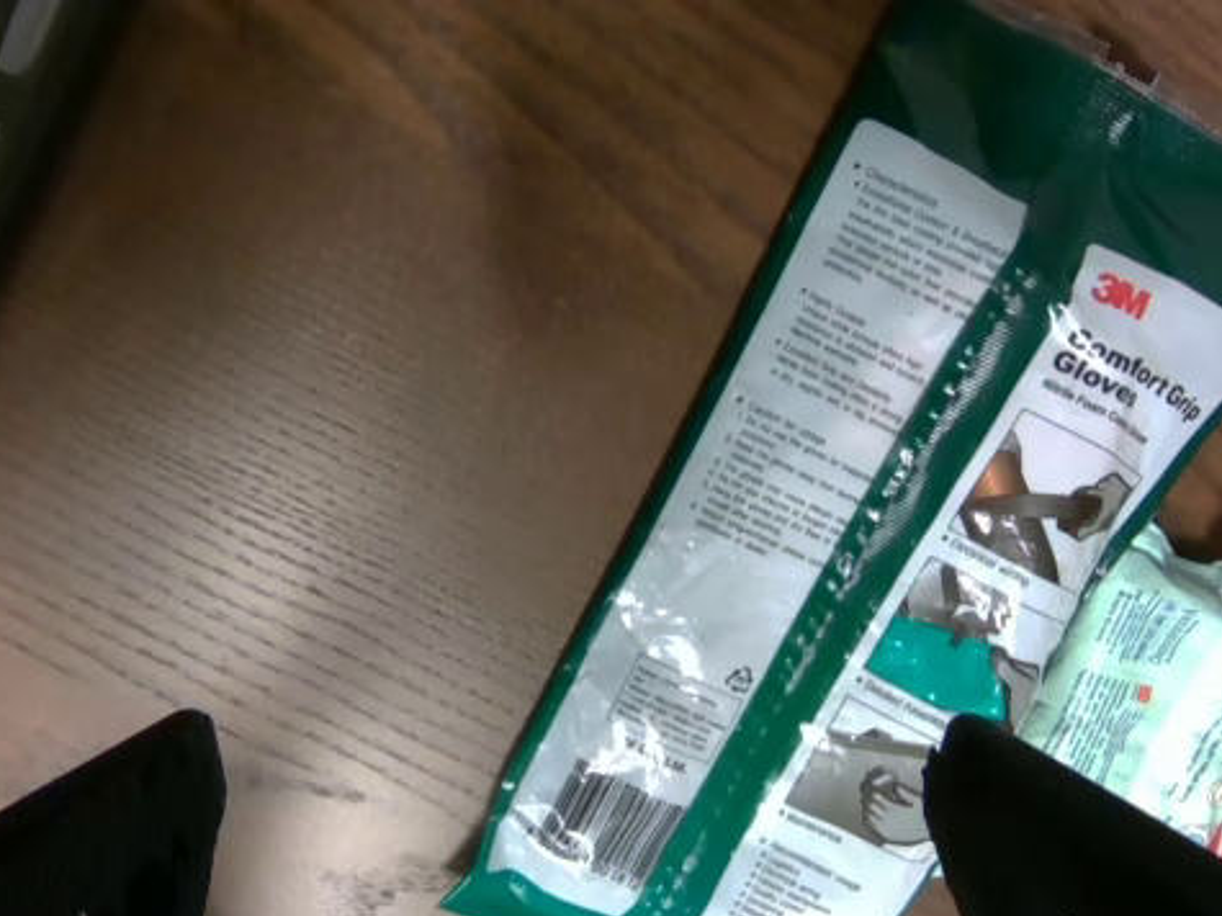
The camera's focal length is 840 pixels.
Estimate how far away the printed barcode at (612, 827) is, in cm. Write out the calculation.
Actual size ≈ 3.6 cm
Endpoints: (556, 800), (660, 850)
Size in pixels = √((660 - 556)² + (850 - 800)²) = 115 px
Distance = focal length × actual size / size in pixels = 840 × 3.6 / 115 = 26.3 cm
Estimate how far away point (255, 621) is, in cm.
24.1
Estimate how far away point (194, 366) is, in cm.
22.4
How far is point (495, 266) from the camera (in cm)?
22.5
